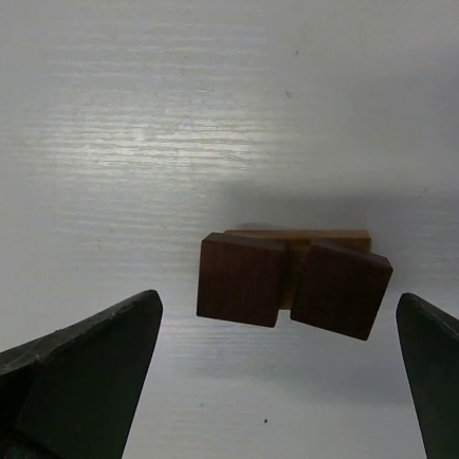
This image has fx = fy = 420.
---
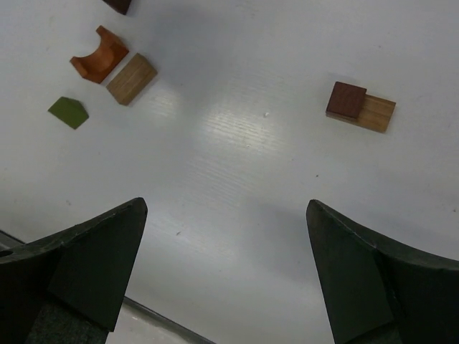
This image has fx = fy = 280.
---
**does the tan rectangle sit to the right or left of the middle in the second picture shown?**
left

